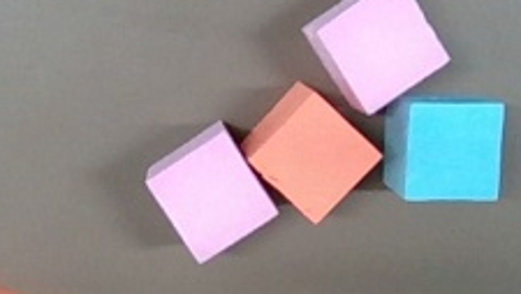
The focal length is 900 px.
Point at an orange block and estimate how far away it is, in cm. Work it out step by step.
Location: (302, 149)
Opposite edges: (274, 185), (343, 117)
Apparent size = sqrt((343 - 274)^2 + (185 - 117)^2) = 97 px
Real size: about 5.9 cm
Depth = focal length * real size / apparent size = 900 * 5.9 / 97 = 54.7 cm
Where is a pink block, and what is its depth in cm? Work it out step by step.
Location: (373, 40)
Opposite edges: (332, 74), (422, 13)
Apparent size = sqrt((422 - 332)^2 + (74 - 13)^2) = 109 px
Real size: about 6.4 cm
Depth = focal length * real size / apparent size = 900 * 6.4 / 109 = 52.8 cm
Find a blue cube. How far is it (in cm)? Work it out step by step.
Location: (445, 142)
Opposite edges: (385, 149), (501, 149)
Apparent size = 501 - 385 = 116 px
Real size: about 7.1 cm
Depth = focal length * real size / apparent size = 900 * 7.1 / 116 = 55.1 cm
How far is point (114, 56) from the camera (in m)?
0.601
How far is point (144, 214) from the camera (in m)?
0.624
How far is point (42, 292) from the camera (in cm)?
63.4
